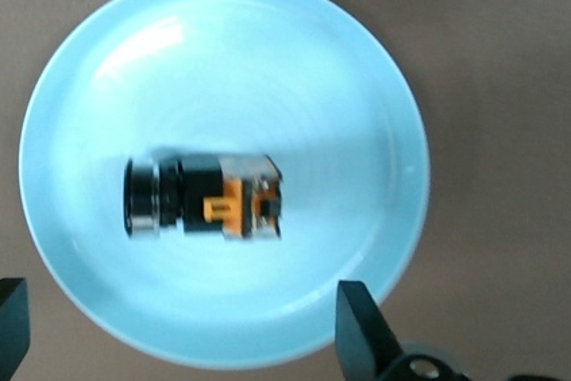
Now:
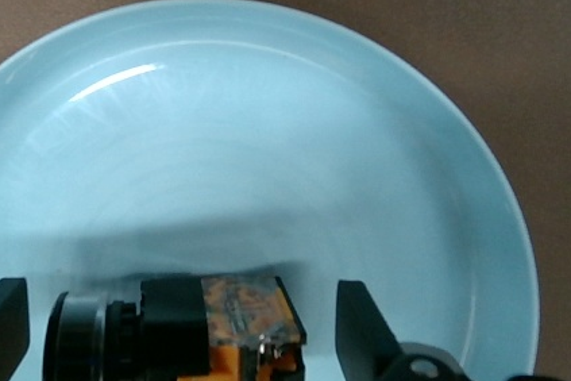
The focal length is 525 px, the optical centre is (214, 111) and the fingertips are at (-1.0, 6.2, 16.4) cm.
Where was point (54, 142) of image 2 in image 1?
[123, 69]
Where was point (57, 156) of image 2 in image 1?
[124, 77]
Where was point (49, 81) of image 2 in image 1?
[119, 29]
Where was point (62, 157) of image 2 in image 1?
[128, 78]
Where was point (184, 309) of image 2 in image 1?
[207, 164]
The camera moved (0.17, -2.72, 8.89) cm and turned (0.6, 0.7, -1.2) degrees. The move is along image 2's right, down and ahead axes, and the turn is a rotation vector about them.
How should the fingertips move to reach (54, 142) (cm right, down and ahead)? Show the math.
Same point in image 1: (123, 69)
Lens distortion: small
Corrected for the turn = (123, 69) rotated by (-0.6, -0.7, 1.2) degrees = (117, 72)
Disparity in y = 72 - 142 = -70 px
Pixels from centre = 72 - 111 = -39 px
Depth = (focal length · move down - pixels from centre · move ahead) / disparity = (525 · (-2.72) - (-39) · 8.89) / (-70) = (-1428 - (-346.71)) / (-70) = -1081.29 / (-70) = 15.4 cm
Right of the camera = (x - centre x) · depth / focal length = (54 - 214) · 15.4 / 525 = -4.7 cm
Down from the camera = (y - centre y) · depth / focal length = (142 - 111) · 15.4 / 525 = 0.9 cm
Offset = (right, down, depth) - fingertips = (-4.7, 0.9, 15.4) - (-1.0, 6.2, 16.4) = (-3.7, -5.3, -1.0) cm
Between the fingers? no
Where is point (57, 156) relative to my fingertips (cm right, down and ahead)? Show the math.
Same point in image 1: (124, 77)
Lens distortion: small
Corrected for the turn = (124, 77) rotated by (-0.6, -0.7, 1.2) degrees = (118, 81)
Disparity in y = 81 - 156 = -75 px
Pixels from centre = 81 - 111 = -30 px
Depth = (focal length · move down - pixels from centre · move ahead) / disparity = (525 · (-2.72) - (-30) · 8.89) / (-75) = (-1428 - (-266.7)) / (-75) = -1161.3 / (-75) = 15.5 cm
Right of the camera = (x - centre x) · depth / focal length = (57 - 214) · 15.5 / 525 = -4.6 cm
Down from the camera = (y - centre y) · depth / focal length = (156 - 111) · 15.5 / 525 = 1.3 cm
Offset = (right, down, depth) - fingertips = (-4.6, 1.3, 15.5) - (-1.0, 6.2, 16.4) = (-3.6, -4.9, -0.9) cm
Between the fingers? no
